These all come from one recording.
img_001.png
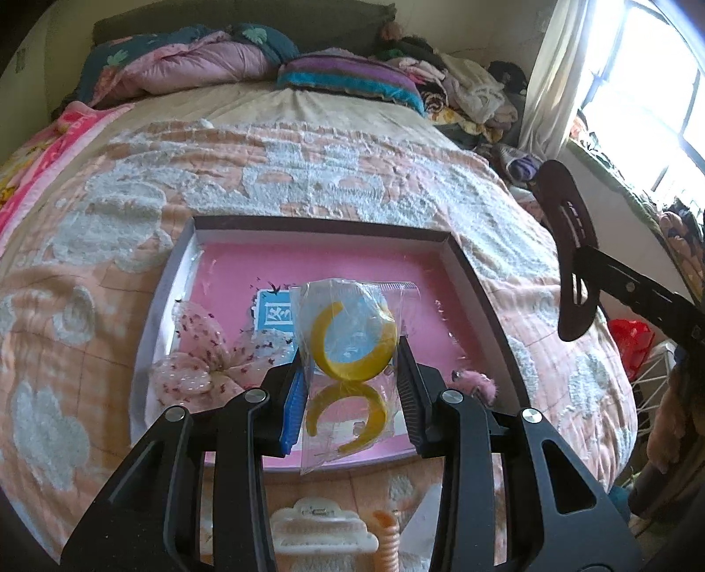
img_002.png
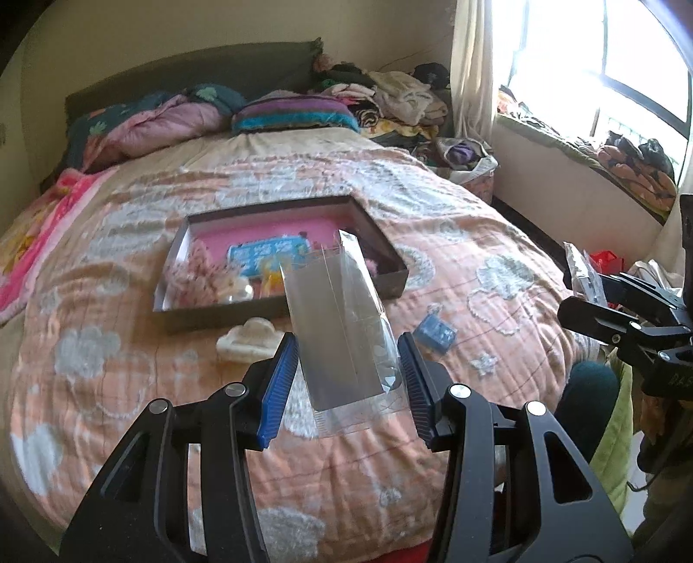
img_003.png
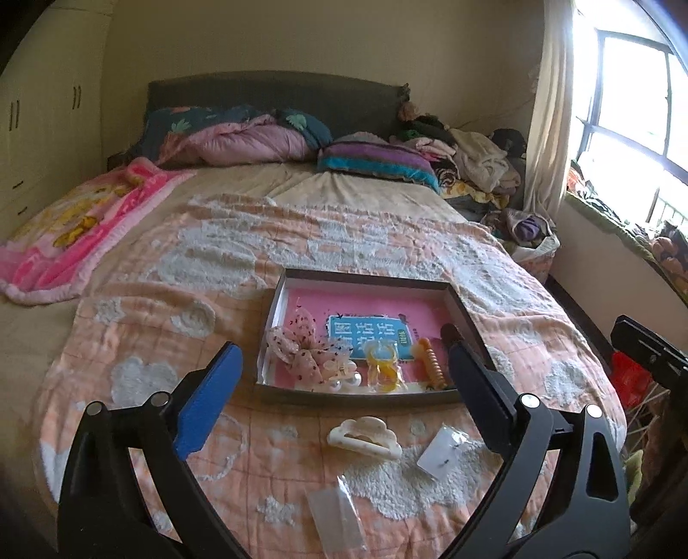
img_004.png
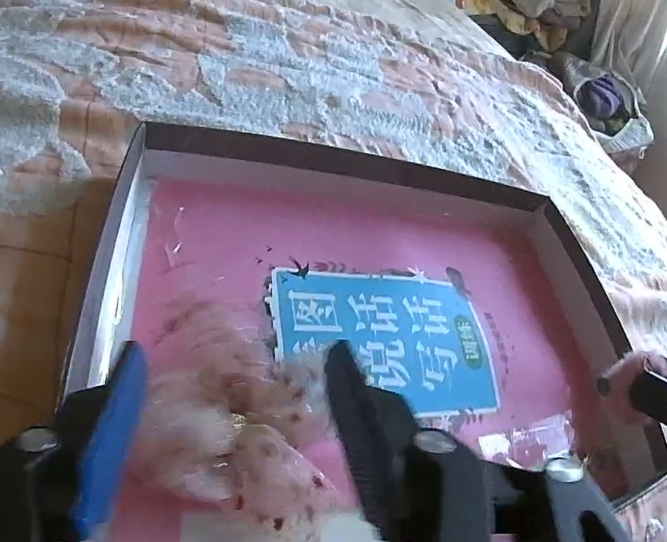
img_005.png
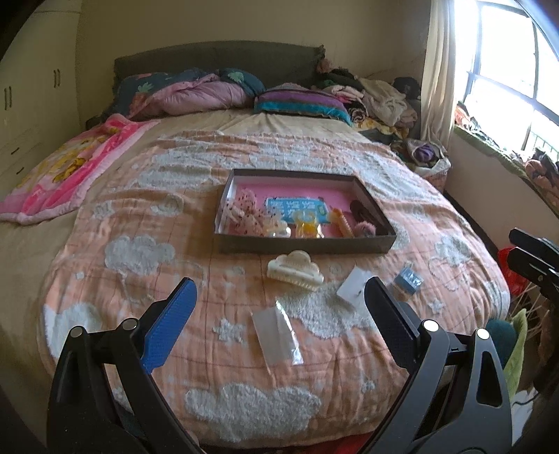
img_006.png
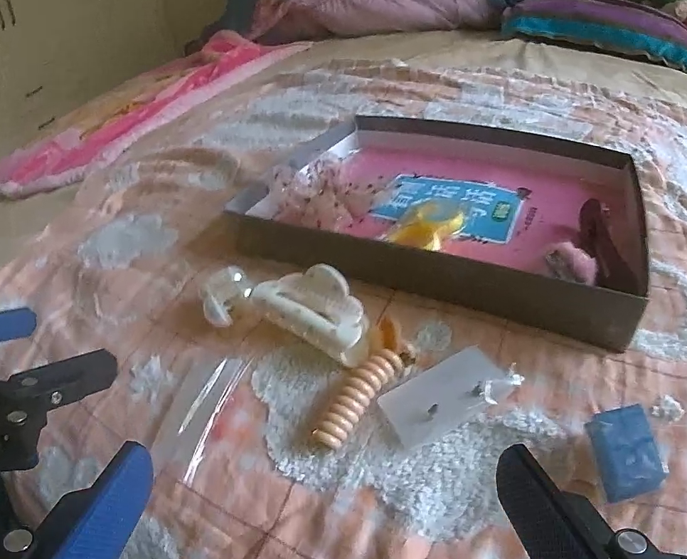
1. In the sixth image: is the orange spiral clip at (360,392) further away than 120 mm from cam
yes
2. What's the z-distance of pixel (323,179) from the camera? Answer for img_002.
617 mm
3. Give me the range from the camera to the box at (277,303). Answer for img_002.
272 mm
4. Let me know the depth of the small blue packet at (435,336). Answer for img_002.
265 mm
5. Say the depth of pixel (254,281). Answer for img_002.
329 mm
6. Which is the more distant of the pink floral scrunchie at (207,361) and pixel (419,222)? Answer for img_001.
pixel (419,222)
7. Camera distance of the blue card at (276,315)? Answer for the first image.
230 mm
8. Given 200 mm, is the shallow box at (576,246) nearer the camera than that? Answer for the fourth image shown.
no
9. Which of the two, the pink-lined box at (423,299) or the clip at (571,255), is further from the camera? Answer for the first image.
the pink-lined box
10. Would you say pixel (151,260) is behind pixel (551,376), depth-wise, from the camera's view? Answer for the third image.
yes
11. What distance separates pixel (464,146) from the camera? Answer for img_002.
1420 mm
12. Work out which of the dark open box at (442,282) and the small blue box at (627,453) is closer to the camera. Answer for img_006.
the small blue box
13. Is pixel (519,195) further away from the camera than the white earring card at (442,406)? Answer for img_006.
yes
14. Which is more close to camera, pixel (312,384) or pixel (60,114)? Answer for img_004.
pixel (312,384)
